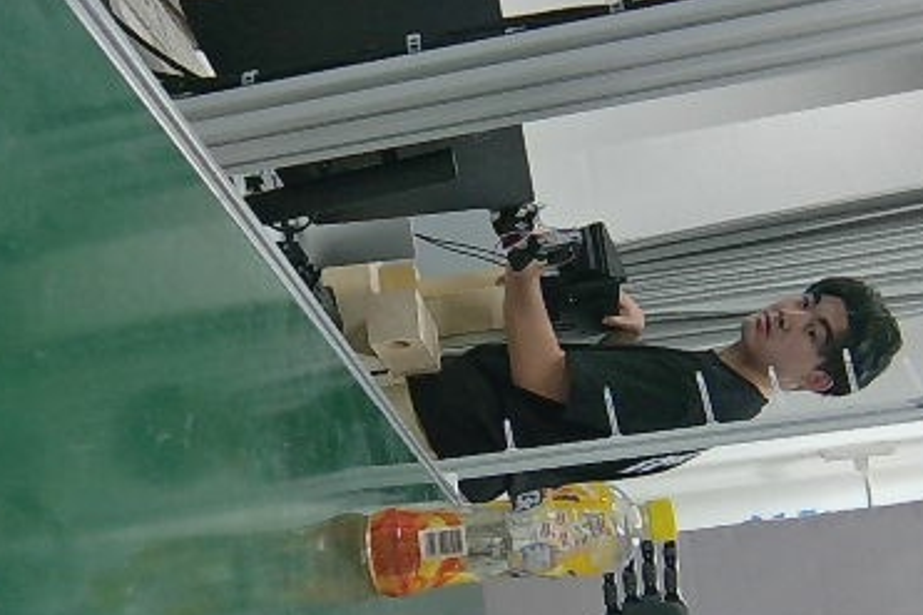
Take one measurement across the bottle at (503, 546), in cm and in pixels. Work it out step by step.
Actual size: about 6.0 cm
Opposite edges: (499, 502), (507, 576)
Size in the image = sqrt((507 - 499)^2 + (576 - 502)^2) = 74 px
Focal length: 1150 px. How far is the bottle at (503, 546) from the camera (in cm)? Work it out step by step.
Depth = focal length * actual size / size in the image = 1150 * 6.0 / 74 = 93.2 cm
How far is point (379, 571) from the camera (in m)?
0.849
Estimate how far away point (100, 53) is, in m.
0.434
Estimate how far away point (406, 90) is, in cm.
73.3
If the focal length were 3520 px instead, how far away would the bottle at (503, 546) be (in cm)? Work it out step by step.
Depth = focal length * actual size / size in the image = 3520 * 6.0 / 74 = 285.4 cm
